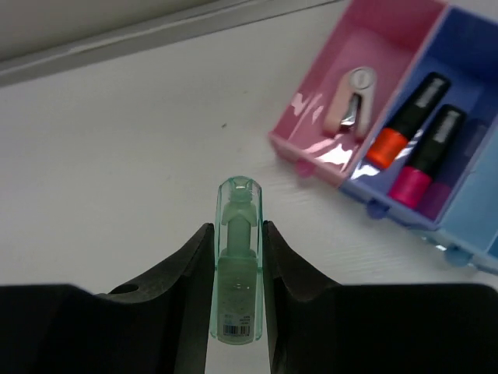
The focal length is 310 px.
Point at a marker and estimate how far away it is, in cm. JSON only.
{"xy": [415, 109], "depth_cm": 28.9}
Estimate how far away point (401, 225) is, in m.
0.296
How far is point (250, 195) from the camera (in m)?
0.137
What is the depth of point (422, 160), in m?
0.283
